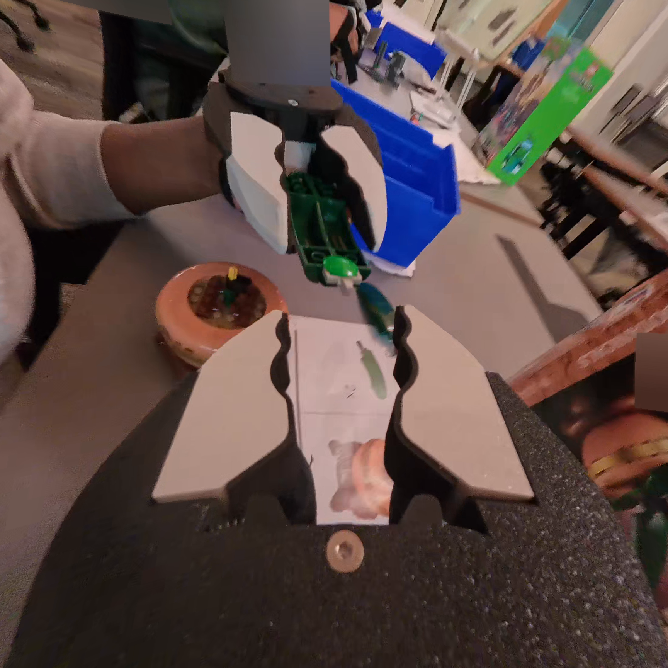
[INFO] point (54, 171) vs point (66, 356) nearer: Point (66, 356).
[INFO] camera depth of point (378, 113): 455 mm.
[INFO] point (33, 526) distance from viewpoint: 169 mm.
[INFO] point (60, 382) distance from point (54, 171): 181 mm.
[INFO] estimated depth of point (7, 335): 191 mm.
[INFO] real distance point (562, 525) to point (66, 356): 281 mm.
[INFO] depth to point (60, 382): 212 mm.
